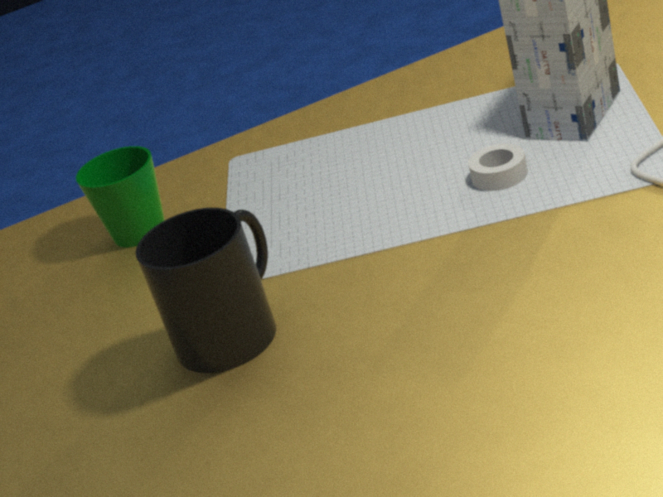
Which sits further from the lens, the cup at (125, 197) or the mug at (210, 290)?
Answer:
cup
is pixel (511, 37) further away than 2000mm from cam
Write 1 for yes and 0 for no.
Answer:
0
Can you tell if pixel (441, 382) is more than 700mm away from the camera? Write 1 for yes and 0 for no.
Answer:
1
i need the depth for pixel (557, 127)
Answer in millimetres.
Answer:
1161
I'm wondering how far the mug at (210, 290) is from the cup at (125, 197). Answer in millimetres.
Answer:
250
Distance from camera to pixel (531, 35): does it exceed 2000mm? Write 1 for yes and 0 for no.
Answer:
0
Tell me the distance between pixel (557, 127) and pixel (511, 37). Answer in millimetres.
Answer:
97
